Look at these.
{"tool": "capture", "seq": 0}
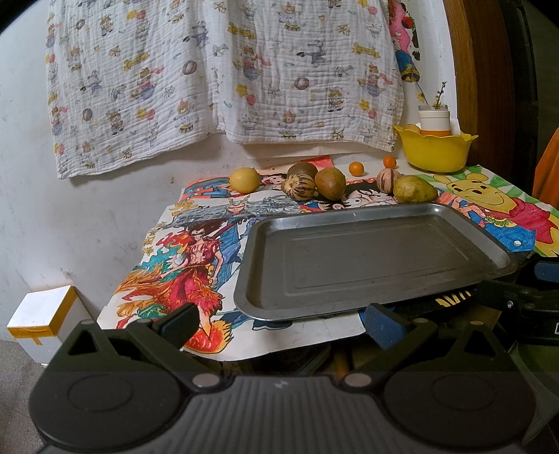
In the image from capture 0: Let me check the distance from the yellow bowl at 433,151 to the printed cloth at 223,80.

499 mm.

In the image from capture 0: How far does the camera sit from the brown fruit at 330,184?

433 mm.

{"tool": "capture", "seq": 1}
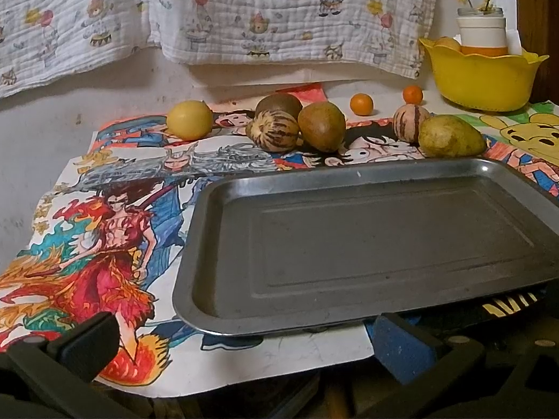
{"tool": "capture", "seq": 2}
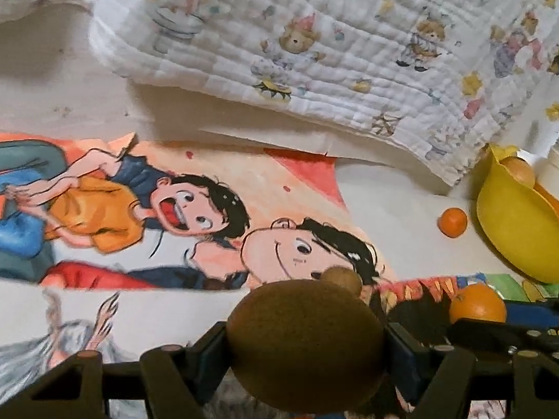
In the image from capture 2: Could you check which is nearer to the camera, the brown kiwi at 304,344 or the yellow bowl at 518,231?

The brown kiwi.

